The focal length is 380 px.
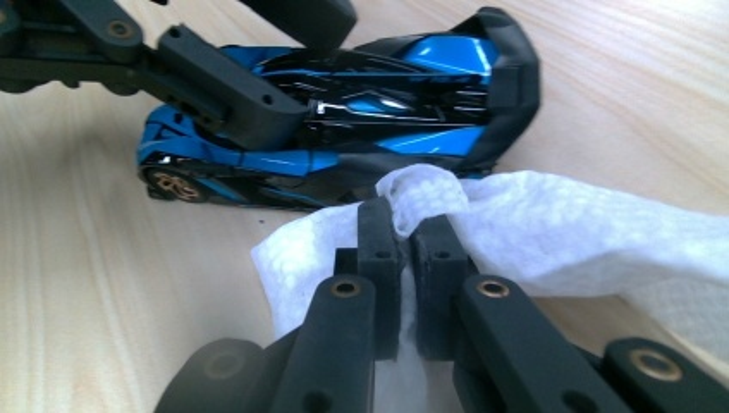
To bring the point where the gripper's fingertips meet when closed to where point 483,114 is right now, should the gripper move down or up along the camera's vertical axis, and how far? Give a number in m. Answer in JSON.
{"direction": "up", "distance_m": 0.033}

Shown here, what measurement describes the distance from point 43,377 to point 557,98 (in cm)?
20.2

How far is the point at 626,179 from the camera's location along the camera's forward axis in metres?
0.12

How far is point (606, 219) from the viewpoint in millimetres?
77

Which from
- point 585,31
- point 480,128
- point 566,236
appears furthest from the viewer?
point 585,31

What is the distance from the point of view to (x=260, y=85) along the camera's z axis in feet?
0.32

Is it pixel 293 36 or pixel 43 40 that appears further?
pixel 293 36

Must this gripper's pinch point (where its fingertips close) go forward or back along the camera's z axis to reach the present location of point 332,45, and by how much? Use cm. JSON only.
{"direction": "forward", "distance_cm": 2.5}

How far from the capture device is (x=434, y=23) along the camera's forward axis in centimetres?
18.2

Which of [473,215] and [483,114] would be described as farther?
[483,114]

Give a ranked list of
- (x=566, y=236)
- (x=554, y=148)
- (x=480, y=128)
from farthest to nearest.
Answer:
1. (x=554, y=148)
2. (x=480, y=128)
3. (x=566, y=236)

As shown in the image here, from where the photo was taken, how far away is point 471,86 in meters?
0.11

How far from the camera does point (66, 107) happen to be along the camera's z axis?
210 mm

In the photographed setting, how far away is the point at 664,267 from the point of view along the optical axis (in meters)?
0.07

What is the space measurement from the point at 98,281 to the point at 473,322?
139 mm

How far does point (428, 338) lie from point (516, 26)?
0.10 m

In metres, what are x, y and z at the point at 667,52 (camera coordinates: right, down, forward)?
(0.116, -0.059, 0.142)

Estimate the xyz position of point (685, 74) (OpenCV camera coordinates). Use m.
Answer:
(0.116, -0.047, 0.134)

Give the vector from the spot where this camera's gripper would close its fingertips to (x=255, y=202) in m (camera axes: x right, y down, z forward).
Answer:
(-0.048, -0.008, 0.024)

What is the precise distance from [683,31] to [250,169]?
0.17 metres

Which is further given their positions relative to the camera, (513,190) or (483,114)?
(483,114)

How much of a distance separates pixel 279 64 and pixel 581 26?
0.13 metres

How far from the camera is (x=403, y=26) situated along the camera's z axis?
7.33 inches

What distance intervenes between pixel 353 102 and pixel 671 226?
84 millimetres

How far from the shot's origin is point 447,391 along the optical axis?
0.257ft

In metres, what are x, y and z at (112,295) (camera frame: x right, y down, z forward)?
(-0.090, 0.032, 0.132)

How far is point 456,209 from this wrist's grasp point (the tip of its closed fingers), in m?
0.03
